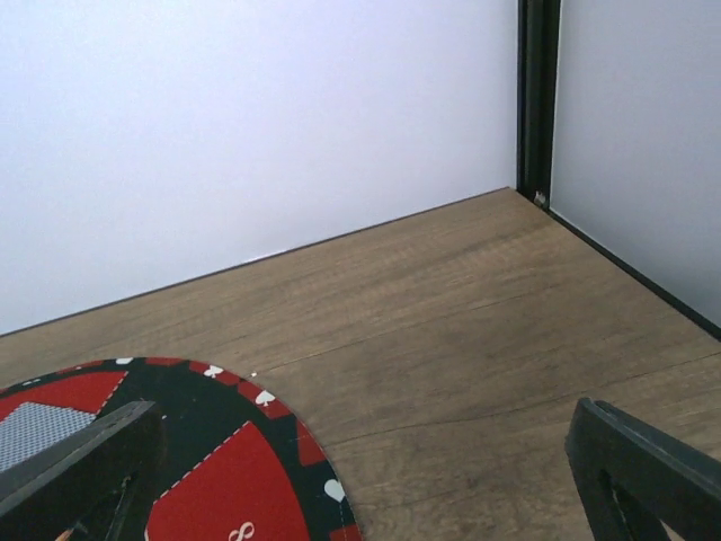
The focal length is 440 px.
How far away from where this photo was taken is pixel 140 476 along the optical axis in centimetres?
8.6

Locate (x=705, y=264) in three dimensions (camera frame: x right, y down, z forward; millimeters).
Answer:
(269, -5, 337)

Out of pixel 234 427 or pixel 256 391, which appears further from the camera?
pixel 256 391

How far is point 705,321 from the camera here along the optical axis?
0.33 meters

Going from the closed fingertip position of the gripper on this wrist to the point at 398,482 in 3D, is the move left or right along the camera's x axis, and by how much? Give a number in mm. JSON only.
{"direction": "right", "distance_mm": 20}

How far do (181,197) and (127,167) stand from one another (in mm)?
57

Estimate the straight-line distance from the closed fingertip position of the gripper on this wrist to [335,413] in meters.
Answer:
0.20

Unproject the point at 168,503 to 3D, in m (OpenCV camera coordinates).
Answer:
(-0.112, 0.138, 0.257)

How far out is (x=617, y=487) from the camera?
0.262 feet

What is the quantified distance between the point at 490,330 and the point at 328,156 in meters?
0.26

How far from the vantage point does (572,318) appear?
31.4 cm

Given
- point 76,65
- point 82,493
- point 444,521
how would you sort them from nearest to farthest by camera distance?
point 82,493, point 444,521, point 76,65

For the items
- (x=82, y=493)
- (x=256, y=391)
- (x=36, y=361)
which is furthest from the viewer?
(x=36, y=361)

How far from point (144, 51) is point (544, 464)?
1.429 ft

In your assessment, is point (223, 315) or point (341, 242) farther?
point (341, 242)

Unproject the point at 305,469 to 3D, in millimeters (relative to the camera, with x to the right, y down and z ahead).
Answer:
(-31, 117, 258)

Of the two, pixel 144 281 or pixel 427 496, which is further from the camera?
pixel 144 281

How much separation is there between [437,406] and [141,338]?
280mm

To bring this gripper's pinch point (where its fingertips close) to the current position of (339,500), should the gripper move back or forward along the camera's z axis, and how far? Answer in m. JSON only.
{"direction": "forward", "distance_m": 0.142}

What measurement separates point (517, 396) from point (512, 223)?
210 millimetres

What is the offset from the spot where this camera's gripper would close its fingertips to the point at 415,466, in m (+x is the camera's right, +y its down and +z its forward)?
(0.031, 0.076, 0.152)

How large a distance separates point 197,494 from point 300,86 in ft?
1.16

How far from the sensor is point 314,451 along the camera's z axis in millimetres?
266

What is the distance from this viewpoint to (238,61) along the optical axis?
1.314 feet

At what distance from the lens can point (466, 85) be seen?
46.2 centimetres

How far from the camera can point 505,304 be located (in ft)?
1.12

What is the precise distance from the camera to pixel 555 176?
1.656ft
